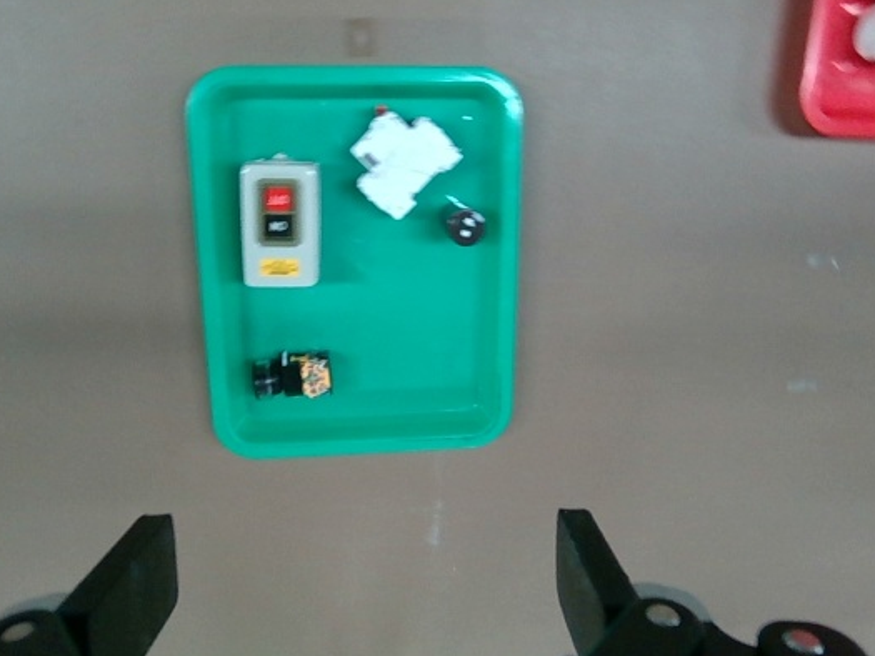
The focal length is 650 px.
Prompt: Let me know whether the green tray exceeds 460 mm in width.
Response: no

